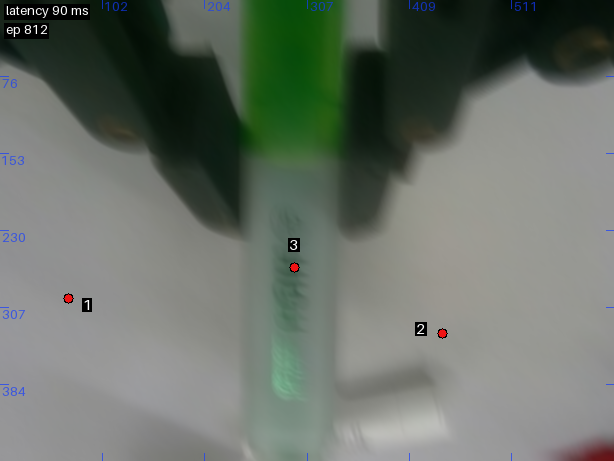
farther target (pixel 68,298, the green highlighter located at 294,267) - pixel 68,298
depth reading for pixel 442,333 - 18.5 centimetres
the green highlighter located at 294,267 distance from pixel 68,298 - 12.9 centimetres
